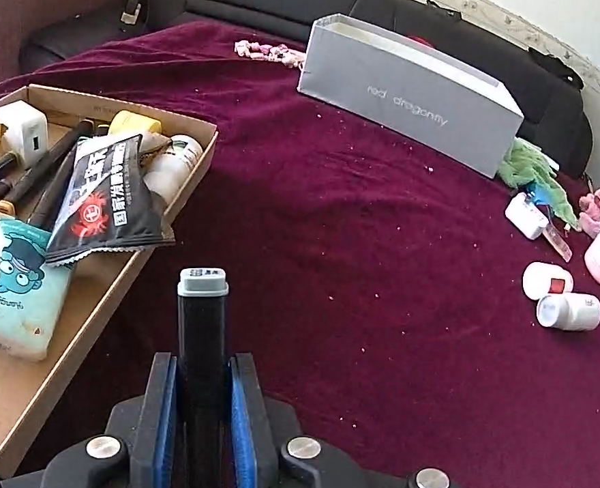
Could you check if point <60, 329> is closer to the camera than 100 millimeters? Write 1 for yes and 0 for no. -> 0
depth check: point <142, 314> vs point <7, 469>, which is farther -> point <142, 314>
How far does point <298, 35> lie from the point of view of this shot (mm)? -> 1389
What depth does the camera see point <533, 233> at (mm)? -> 431
